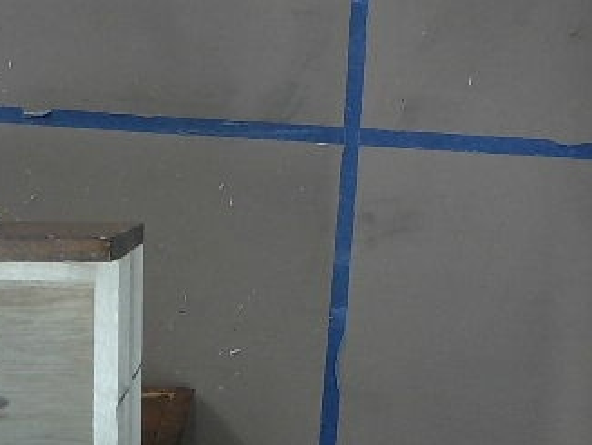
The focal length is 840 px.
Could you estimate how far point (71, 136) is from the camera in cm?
47.9

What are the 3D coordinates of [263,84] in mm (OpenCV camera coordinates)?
(-19, -79, 479)

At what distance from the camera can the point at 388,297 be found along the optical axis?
496 millimetres

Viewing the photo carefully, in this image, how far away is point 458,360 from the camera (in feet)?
1.649

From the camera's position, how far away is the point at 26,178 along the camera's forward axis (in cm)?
48.1

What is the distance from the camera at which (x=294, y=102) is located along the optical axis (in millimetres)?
481

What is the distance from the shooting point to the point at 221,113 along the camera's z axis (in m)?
0.480

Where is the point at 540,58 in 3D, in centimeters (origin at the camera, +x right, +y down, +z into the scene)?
(14.0, -9.4, 48.3)

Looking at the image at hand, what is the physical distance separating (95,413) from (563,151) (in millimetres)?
310

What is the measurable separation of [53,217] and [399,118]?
208 millimetres

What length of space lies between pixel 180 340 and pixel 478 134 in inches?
8.33

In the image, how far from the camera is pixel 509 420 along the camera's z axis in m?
0.508

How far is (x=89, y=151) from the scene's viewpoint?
0.481 meters

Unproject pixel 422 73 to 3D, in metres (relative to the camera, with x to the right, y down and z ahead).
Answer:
(0.073, -0.086, 0.482)

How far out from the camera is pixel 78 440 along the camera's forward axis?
0.318 m

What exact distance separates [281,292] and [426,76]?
15.0 cm

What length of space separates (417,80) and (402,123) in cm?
2.6

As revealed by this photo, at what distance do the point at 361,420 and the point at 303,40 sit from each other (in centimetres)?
22.6
